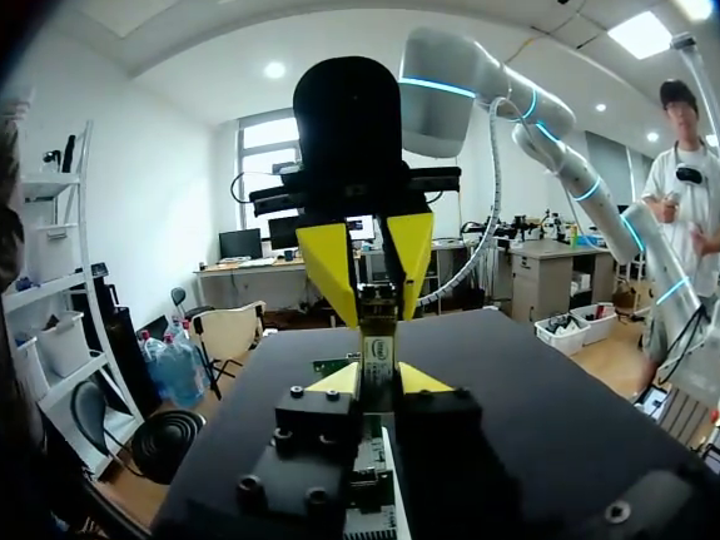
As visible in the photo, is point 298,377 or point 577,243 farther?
point 577,243

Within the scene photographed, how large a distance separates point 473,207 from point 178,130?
3540mm

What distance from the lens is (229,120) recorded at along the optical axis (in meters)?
2.818

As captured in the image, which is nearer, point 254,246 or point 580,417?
point 580,417

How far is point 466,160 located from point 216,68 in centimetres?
291.6

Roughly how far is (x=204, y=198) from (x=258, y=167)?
0.807 metres

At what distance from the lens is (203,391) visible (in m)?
1.456

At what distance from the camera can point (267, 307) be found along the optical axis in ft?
10.126

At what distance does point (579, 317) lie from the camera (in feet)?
5.010

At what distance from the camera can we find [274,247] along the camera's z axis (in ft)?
9.181

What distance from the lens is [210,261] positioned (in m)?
2.873

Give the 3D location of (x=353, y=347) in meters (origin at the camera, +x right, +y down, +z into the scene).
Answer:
(-0.016, 0.183, 0.603)

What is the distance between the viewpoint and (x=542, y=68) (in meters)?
1.483

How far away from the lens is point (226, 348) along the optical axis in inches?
52.43

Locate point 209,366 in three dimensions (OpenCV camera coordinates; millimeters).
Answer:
(-887, 561, 1288)

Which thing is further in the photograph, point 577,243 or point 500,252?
point 500,252

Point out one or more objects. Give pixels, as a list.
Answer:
- small silver optical module [377,351]

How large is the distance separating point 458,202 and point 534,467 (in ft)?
10.163
